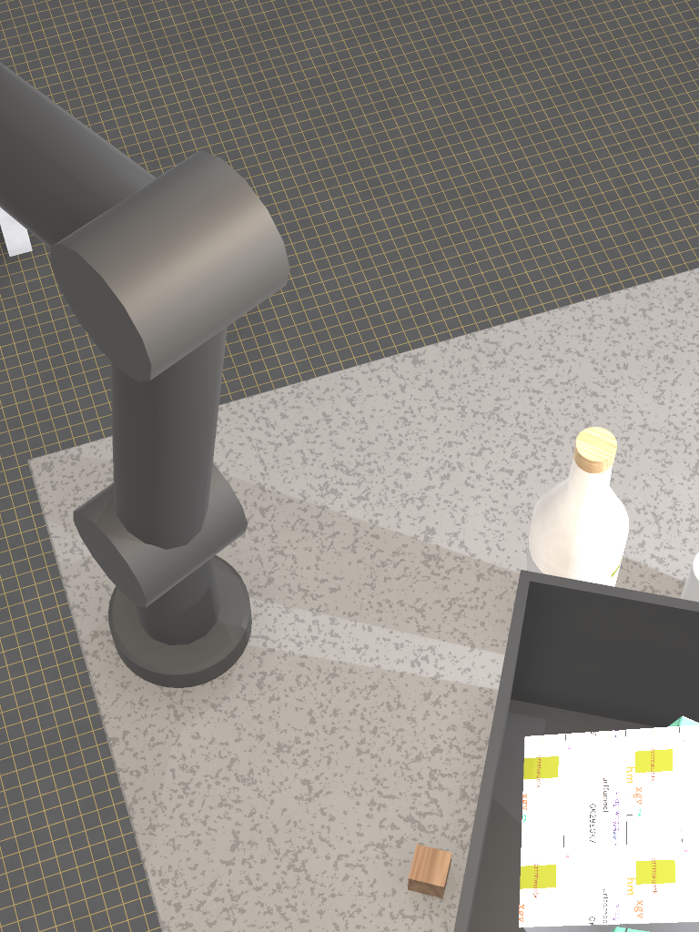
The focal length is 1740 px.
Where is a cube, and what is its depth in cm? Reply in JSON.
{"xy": [430, 871], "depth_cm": 138.0}
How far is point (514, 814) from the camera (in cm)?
143.1
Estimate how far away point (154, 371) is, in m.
0.98
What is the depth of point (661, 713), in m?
1.44
